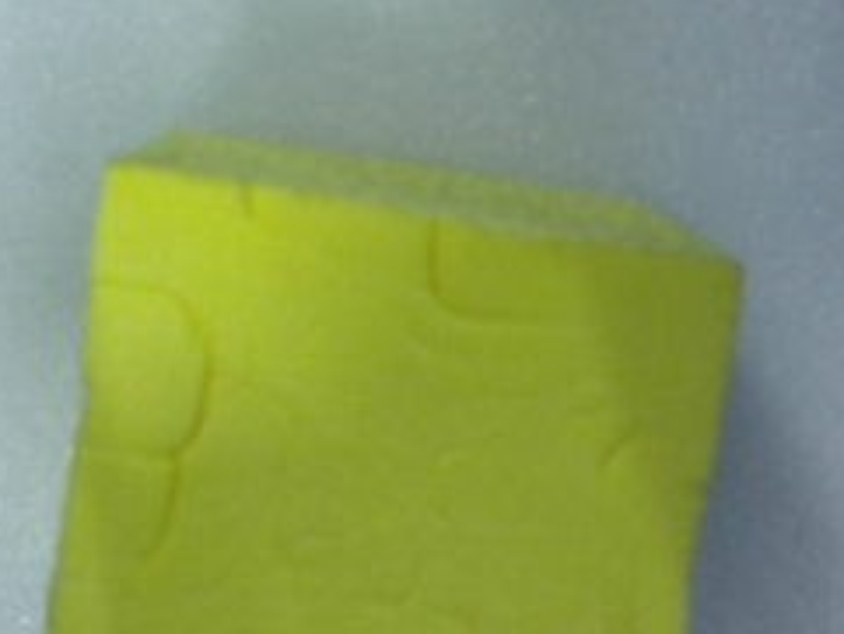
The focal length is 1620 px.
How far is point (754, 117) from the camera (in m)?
0.214
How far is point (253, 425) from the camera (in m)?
0.156
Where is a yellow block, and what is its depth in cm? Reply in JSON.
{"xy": [390, 555], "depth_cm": 15.6}
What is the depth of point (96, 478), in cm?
15.6
